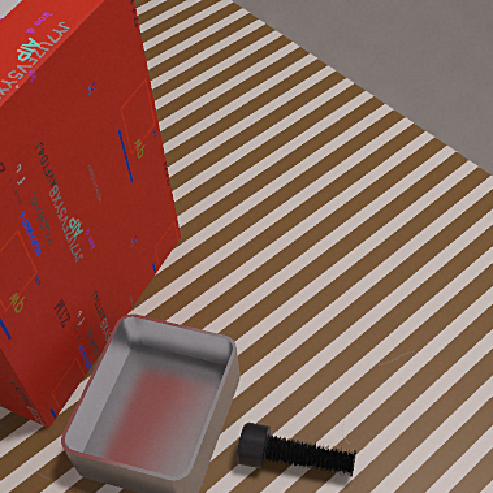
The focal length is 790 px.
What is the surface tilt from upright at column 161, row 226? 0 deg
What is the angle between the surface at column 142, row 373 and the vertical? 90 deg
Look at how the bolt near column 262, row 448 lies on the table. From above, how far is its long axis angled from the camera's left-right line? 14 deg
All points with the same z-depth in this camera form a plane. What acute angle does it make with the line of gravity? 51 deg
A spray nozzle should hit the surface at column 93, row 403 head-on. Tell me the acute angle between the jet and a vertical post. 90 deg
